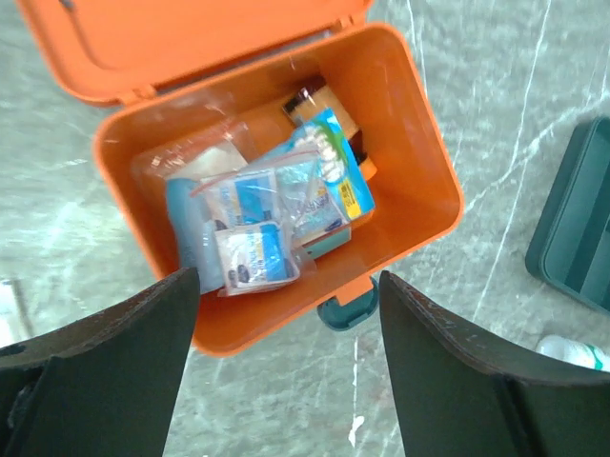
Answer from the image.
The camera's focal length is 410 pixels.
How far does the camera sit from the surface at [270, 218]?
Approximately 30.3 cm.
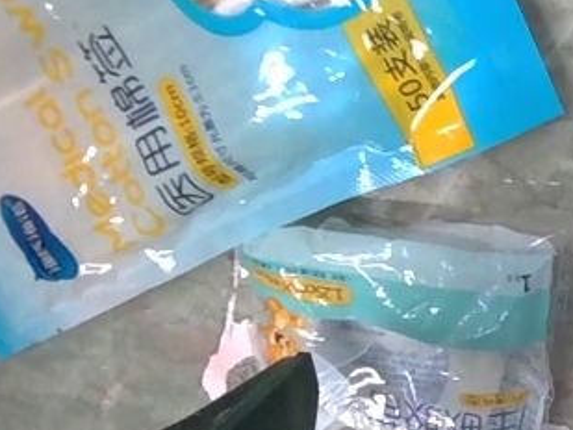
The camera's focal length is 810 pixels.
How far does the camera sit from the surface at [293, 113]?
Approximately 16.6 cm.
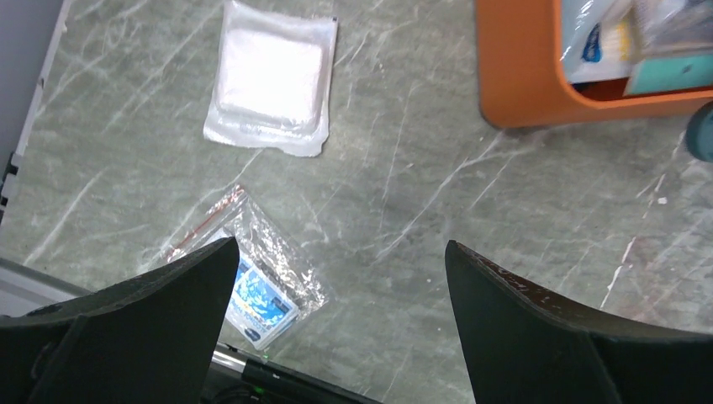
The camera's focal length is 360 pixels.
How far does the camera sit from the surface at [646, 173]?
Approximately 30.3 cm.
